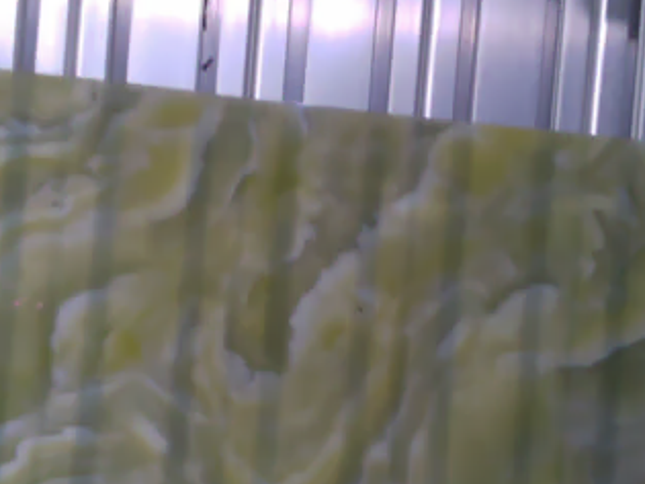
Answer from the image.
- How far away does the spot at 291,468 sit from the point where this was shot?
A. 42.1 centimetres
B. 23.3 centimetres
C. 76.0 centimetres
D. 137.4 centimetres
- A.
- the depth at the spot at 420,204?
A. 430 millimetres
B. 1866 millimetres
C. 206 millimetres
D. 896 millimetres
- A.
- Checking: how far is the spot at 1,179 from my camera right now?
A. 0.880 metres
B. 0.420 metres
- B.
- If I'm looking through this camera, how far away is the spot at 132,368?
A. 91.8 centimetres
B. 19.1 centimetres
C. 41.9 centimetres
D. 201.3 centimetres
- C.
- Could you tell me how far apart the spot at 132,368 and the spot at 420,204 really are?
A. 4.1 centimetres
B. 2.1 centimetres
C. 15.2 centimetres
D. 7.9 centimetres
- C.
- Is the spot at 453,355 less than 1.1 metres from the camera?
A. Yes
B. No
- A.
